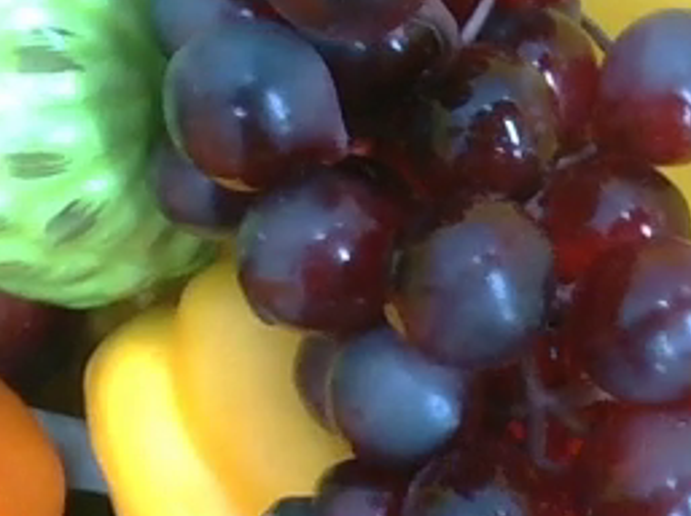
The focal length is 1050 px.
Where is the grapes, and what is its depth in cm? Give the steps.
Pixel: (466, 235)
Endpoints: (405, 335), (549, 246)
Size in the image = sqrt((549 - 405)^2 + (335 - 246)^2) = 169 px
Physical size ≈ 1.8 cm
Depth = focal length * physical size / size in the image = 1050 * 1.8 / 169 = 11.2 cm
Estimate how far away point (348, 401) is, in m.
0.122
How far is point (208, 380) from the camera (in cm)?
16.4
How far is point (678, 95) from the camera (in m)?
0.125
